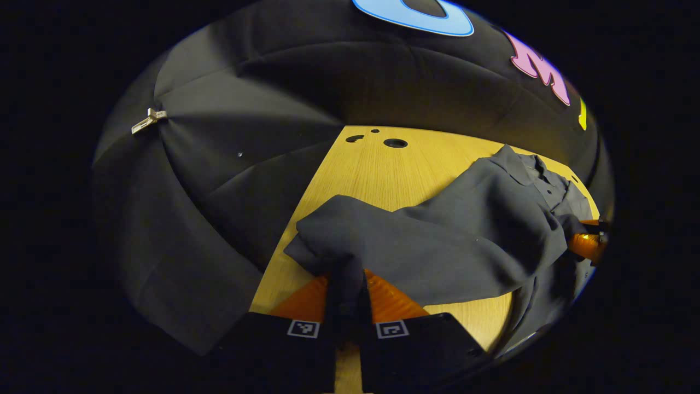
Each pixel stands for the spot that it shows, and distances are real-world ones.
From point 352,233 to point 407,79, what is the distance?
406mm

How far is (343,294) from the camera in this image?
0.10 meters

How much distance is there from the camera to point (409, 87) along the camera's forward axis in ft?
1.05

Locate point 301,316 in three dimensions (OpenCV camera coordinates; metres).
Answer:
(-0.024, 0.066, 0.067)

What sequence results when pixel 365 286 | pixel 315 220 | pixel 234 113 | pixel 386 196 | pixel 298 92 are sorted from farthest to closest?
pixel 298 92 → pixel 234 113 → pixel 386 196 → pixel 315 220 → pixel 365 286

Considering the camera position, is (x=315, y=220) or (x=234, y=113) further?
(x=234, y=113)

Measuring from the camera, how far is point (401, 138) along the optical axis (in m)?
0.38

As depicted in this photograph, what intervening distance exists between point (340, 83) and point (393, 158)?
25.9cm

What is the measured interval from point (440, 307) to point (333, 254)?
10.6 cm

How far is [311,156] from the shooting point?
1.590 ft

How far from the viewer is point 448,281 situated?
11.1cm

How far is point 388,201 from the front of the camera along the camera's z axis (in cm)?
21.2

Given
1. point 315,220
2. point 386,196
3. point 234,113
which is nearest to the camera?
point 315,220

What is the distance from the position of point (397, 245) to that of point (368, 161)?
0.19 metres

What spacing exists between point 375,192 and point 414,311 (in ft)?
0.57

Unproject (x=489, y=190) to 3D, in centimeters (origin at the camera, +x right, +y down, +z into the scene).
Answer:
(19.7, -1.6, 18.9)

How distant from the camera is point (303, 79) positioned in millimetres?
316

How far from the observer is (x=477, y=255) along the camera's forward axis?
126mm

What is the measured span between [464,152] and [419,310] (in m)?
0.39

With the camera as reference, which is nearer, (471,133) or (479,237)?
(479,237)

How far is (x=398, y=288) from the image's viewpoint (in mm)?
114

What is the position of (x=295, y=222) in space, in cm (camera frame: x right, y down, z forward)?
(-6.0, 2.8, 18.7)
